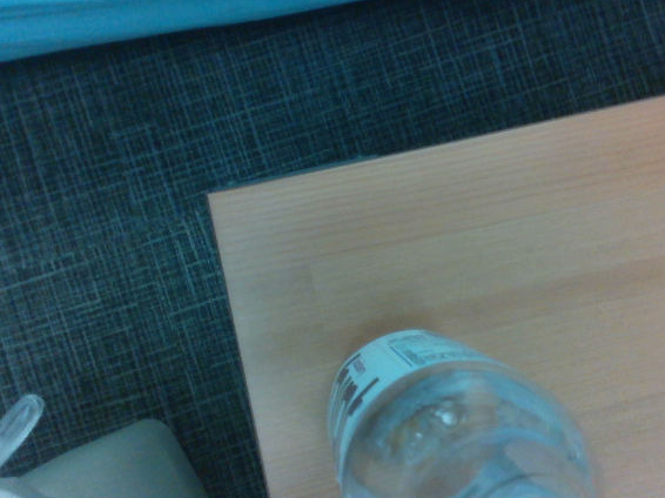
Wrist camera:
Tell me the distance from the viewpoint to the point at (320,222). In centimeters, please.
About 32 cm from the camera.
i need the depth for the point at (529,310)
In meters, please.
The depth is 0.32 m.
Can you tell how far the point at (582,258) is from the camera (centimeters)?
Looks like 32 cm.
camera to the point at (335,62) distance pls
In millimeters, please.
The camera is 802 mm from the point at (335,62).
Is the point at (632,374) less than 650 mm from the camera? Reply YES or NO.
YES.
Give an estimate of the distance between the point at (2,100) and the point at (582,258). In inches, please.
Straight line: 28 in.
